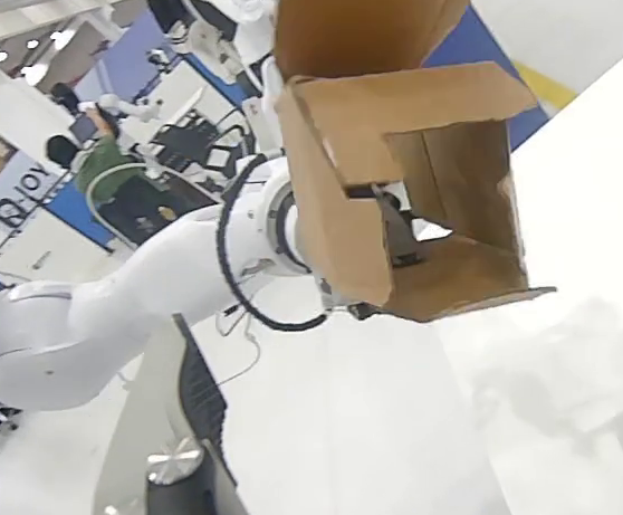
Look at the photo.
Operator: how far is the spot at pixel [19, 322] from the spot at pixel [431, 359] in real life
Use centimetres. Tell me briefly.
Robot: Estimated: 138.5 cm.
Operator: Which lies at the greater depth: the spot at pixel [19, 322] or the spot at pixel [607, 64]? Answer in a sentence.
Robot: My answer is the spot at pixel [607, 64].
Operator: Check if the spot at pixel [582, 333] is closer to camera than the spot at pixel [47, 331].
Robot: yes
